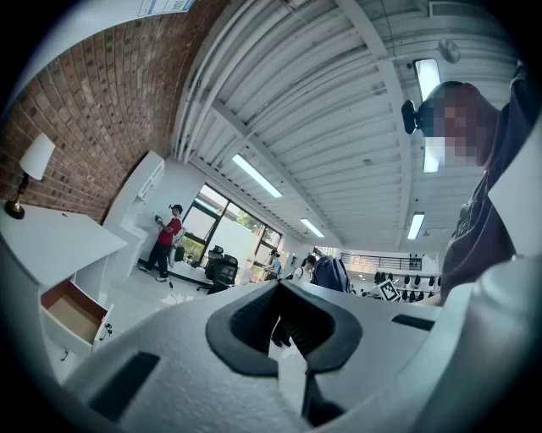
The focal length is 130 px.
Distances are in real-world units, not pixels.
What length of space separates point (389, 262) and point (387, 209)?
3012mm

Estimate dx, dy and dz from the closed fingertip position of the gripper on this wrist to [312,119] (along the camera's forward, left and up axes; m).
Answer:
(1.305, -0.481, 1.337)

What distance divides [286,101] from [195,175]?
2.863m

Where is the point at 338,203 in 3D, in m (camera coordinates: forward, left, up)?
(2.847, -1.479, 0.320)

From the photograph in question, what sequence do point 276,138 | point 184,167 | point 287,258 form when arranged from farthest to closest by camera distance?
point 287,258 > point 184,167 > point 276,138

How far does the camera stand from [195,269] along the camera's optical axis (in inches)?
113.19

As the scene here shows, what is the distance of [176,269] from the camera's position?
8.392 feet

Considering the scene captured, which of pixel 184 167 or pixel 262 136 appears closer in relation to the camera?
pixel 262 136

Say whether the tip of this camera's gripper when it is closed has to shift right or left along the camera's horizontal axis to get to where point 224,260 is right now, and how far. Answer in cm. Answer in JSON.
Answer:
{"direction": "left", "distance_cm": 86.7}

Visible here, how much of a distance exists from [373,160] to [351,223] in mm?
2253

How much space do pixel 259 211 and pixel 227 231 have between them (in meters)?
1.243

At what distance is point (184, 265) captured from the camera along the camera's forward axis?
270.0 cm

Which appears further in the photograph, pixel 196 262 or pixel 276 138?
pixel 196 262

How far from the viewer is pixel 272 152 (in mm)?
2183

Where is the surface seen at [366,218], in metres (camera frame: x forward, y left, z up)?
(2.927, -2.348, -0.044)

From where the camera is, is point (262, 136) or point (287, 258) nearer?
point (262, 136)

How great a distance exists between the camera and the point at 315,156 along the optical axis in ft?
6.442

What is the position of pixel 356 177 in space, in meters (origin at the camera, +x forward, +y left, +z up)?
(1.990, -1.432, 0.703)

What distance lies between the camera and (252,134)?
188.6cm

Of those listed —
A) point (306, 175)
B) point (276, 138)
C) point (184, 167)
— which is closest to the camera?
point (276, 138)

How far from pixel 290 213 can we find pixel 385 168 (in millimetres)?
2953

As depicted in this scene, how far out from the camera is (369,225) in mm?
3124

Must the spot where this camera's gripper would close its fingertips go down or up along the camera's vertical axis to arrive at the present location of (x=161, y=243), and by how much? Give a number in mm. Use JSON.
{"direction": "down", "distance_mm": 461}

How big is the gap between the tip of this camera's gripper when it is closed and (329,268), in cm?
27.8

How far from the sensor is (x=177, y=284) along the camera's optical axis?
2198 mm

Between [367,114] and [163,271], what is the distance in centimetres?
417.7

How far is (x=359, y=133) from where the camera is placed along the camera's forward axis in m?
1.326
